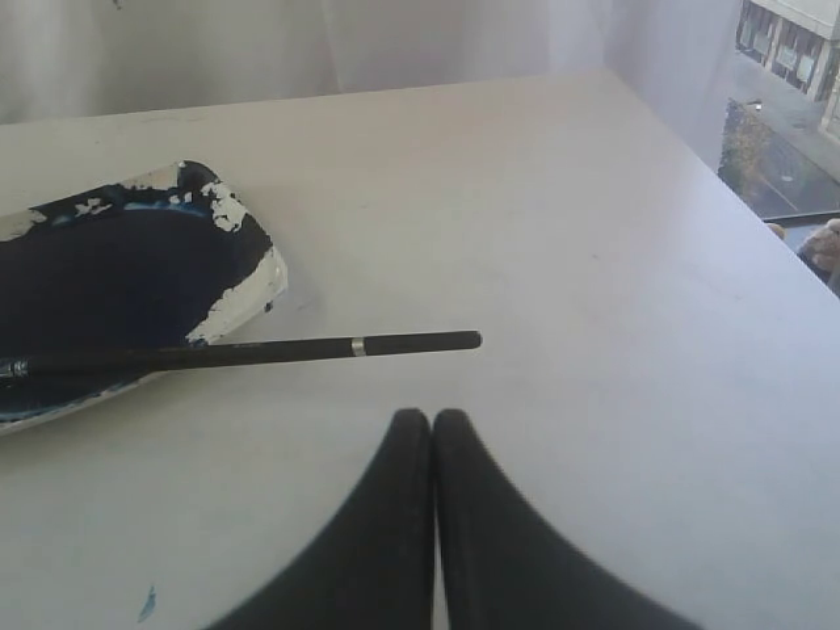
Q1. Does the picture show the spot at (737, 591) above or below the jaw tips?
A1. Below

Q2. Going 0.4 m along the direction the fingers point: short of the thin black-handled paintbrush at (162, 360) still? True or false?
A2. False

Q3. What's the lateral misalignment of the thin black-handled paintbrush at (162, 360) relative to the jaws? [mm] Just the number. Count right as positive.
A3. -130

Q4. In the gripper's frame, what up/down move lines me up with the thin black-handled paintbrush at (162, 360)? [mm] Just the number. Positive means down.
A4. 76

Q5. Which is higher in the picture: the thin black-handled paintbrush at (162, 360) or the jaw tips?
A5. The thin black-handled paintbrush at (162, 360)

